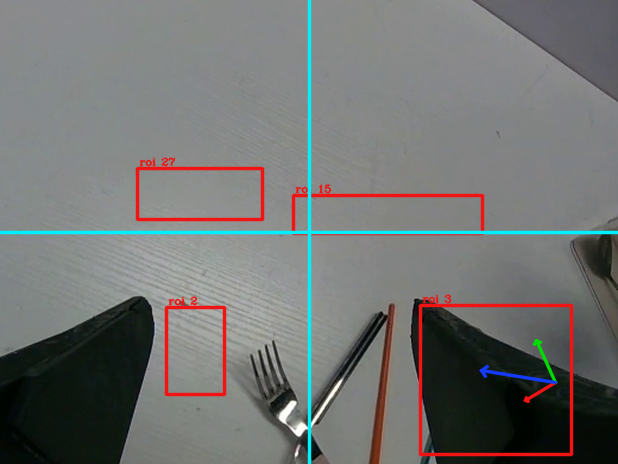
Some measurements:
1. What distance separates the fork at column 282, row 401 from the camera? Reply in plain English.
357 millimetres or so.
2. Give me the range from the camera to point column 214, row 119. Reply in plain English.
411 millimetres from the camera.
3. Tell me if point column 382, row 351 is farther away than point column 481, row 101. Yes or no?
No
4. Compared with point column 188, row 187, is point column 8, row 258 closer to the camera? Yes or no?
Yes
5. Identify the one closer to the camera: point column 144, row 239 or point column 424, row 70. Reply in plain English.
Point column 144, row 239 sits closer.
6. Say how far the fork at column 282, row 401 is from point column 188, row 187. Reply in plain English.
They're about 188 millimetres apart.
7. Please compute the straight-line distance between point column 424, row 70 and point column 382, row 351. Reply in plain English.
Best guess: 316 millimetres.
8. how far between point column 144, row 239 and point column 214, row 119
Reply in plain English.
About 125 millimetres.
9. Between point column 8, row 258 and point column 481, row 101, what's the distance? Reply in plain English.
It comes to 503 millimetres.
